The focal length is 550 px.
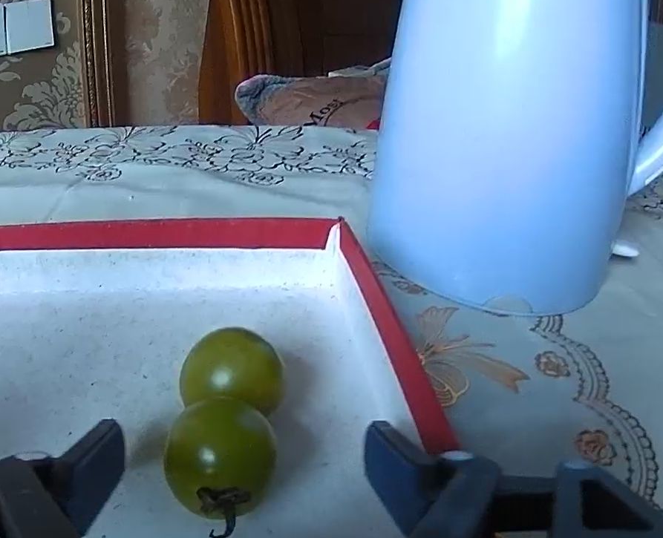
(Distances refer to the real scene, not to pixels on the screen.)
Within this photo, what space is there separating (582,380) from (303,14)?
1.12m

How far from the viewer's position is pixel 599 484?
0.08 metres

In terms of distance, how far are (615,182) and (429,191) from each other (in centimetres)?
10.5

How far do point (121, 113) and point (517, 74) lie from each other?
969 millimetres

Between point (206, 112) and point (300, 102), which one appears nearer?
point (300, 102)

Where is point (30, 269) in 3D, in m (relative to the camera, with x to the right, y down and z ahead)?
(-0.141, -0.001, 0.233)

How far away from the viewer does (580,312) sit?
0.28m

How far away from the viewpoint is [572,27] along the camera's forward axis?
0.22m

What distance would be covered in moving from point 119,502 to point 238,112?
1029 millimetres

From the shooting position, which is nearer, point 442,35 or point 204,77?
point 442,35

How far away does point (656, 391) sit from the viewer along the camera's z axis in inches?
8.79

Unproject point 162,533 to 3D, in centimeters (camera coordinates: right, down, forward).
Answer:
(-4.7, 7.7, 14.1)

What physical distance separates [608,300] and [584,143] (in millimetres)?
98

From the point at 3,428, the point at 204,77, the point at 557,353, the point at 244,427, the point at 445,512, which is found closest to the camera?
the point at 445,512

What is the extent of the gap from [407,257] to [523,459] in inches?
5.25

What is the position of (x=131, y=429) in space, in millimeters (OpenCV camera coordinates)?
(-68, 55, 175)

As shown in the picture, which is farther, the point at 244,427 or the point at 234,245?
the point at 234,245

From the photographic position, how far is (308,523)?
0.15 m

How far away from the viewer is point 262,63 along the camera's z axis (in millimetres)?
1083

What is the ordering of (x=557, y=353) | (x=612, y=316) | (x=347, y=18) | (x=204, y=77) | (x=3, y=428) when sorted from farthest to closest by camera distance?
(x=347, y=18) > (x=204, y=77) > (x=612, y=316) > (x=557, y=353) > (x=3, y=428)

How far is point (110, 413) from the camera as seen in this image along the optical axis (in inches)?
7.06

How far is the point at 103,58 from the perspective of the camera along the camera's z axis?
0.92 meters

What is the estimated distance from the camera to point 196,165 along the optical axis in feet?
1.38
